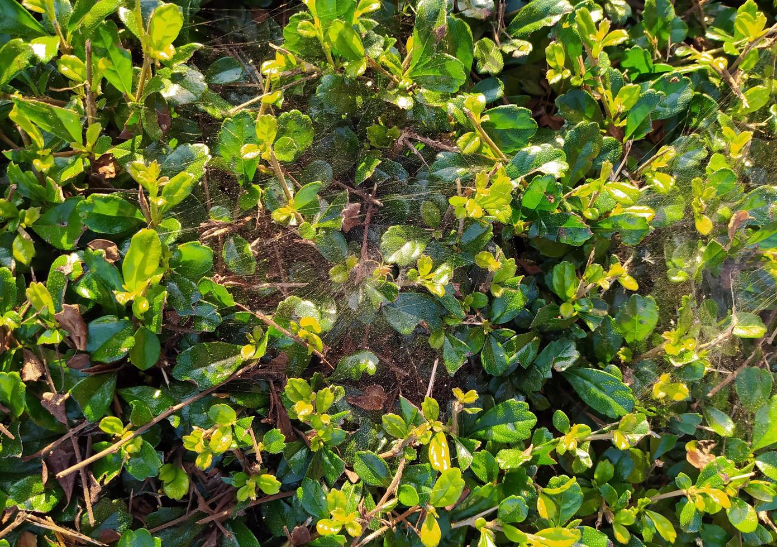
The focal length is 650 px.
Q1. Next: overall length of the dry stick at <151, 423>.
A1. I make the dry stick at <151, 423> about 12.2 centimetres.

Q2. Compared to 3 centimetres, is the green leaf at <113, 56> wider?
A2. No.

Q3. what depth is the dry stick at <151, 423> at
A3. Around 34.8 centimetres.

